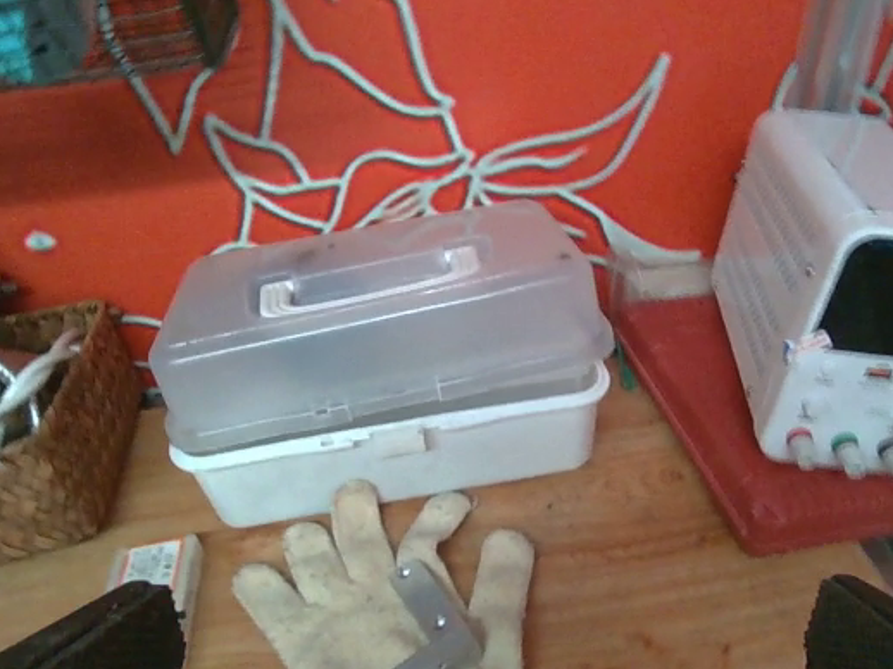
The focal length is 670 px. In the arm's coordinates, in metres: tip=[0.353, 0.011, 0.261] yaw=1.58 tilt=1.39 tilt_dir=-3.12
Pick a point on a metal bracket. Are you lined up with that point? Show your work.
Metal bracket: pixel (452, 650)
Spot straight below the gripper: below the picture
Gap right in the picture ≈ -0.039 m
Gap up in the picture ≈ 0.128 m
Picture right, in the arm's axes = (cos(yaw), sin(yaw)) = (cos(1.58), sin(1.58)) = (-0.009, 1.000)
Picture up, in the arm's axes = (-sin(yaw), cos(yaw)) = (-1.000, -0.009)
Move = gap right × picture right + gap up × picture up = -0.039 × (-0.009, 1.000) + 0.128 × (-1.000, -0.009) = (-0.128, -0.040) m
Goal = tip + move = (0.353, 0.011) + (-0.128, -0.040) = (0.225, -0.029) m
Length of the move = √((-0.128)² + (-0.040)²) = 0.134 m
Lined up (within 0.02 m)? 0.134 ≥ 0.02, so no
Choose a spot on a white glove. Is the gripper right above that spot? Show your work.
White glove: pixel (342, 631)
Spot straight below the gripper: below the picture
Gap right in the picture ≈ -0.103 m
Gap up in the picture ≈ 0.150 m
Picture right, in the arm's axes = (cos(yaw), sin(yaw)) = (cos(1.58), sin(1.58)) = (-0.009, 1.000)
Picture up, in the arm's axes = (-sin(yaw), cos(yaw)) = (-1.000, -0.009)
Move = gap right × picture right + gap up × picture up = -0.103 × (-0.009, 1.000) + 0.150 × (-1.000, -0.009) = (-0.149, -0.104) m
Goal = tip + move = (0.353, 0.011) + (-0.149, -0.104) = (0.204, -0.093) m
Length of the move = √((-0.149)² + (-0.104)²) = 0.182 m
Lined up (within 0.02 m)? 0.182 ≥ 0.02, so no
